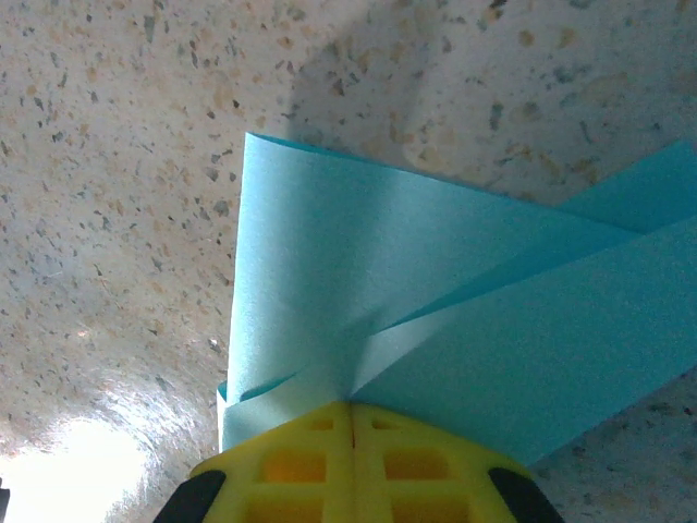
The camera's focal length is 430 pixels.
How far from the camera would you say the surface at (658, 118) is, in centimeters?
Maybe 5.4 centimeters.
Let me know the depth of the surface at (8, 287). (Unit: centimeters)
That's 13.1 centimeters.
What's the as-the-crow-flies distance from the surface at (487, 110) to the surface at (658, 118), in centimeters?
roughly 2.1 centimeters
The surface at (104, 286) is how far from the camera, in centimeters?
Around 11.2 centimeters.
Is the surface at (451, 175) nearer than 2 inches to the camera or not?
No.
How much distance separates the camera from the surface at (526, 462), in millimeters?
Approximately 76 millimeters.
